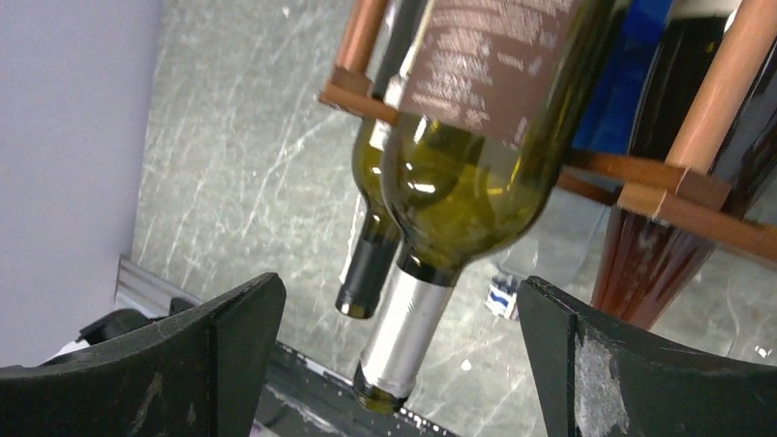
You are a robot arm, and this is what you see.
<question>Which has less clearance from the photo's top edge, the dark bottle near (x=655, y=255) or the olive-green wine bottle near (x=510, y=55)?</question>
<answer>the olive-green wine bottle</answer>
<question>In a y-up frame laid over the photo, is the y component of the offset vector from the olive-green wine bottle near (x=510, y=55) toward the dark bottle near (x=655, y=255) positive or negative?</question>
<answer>negative</answer>
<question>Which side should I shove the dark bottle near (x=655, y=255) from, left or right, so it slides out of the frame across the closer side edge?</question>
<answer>left</answer>
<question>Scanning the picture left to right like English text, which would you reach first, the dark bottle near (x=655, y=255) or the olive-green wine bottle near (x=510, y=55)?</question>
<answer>the olive-green wine bottle</answer>
